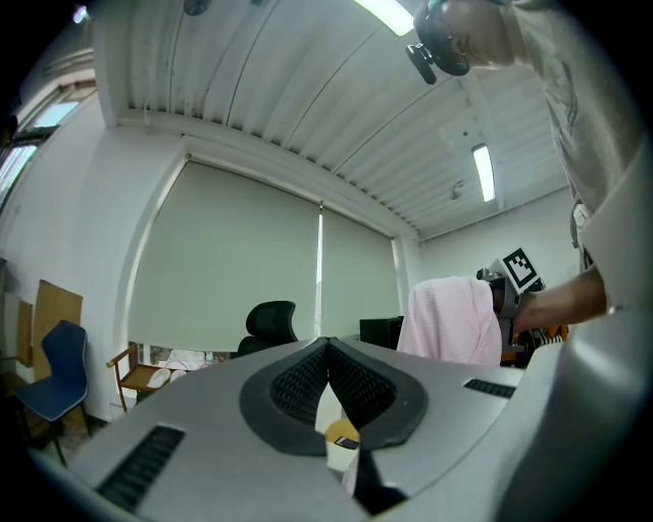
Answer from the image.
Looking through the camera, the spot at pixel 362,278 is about 2.26 meters away.
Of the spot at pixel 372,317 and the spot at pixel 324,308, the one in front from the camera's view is the spot at pixel 324,308.
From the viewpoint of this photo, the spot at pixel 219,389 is 0.06 meters away.
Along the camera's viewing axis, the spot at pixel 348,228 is 2.37 meters out.
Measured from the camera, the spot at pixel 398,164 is 1.80 meters away.
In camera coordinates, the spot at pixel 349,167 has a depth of 1.92 meters.
